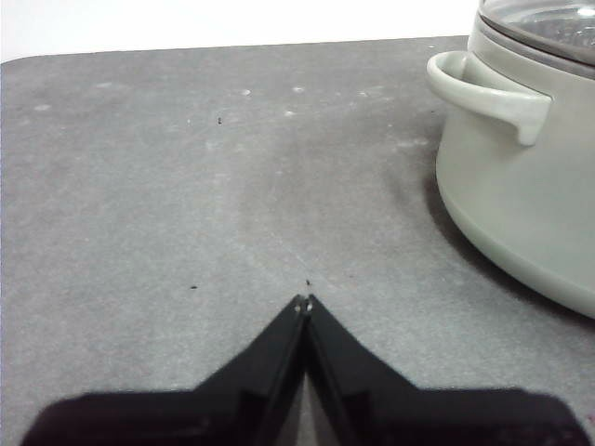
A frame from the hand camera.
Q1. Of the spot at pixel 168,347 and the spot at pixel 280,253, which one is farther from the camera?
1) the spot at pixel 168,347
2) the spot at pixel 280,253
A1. 2)

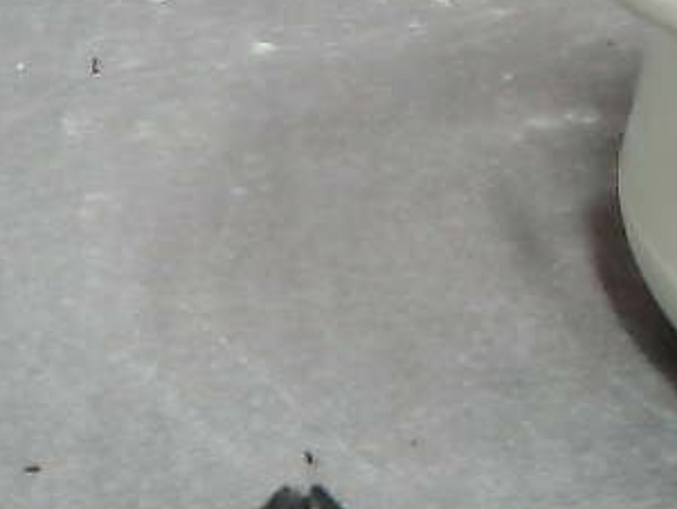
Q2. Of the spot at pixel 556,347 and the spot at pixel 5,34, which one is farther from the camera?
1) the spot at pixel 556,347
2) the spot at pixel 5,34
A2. 2)

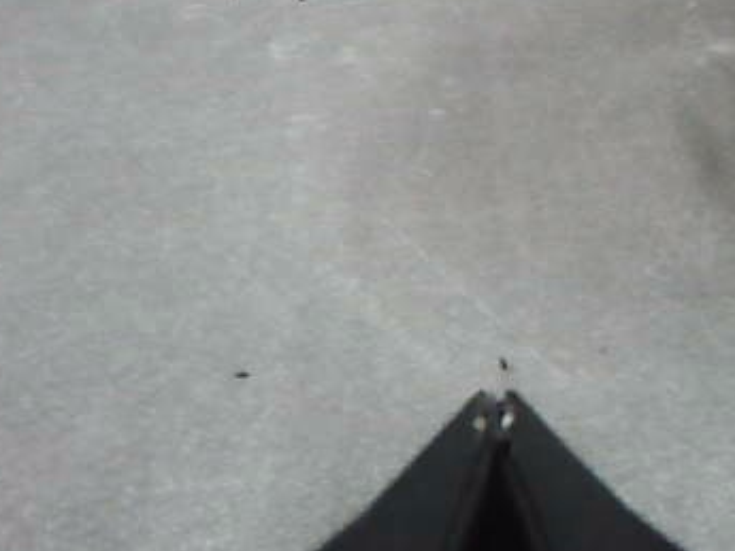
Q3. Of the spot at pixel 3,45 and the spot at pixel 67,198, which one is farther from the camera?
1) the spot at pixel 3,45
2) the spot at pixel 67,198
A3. 1)

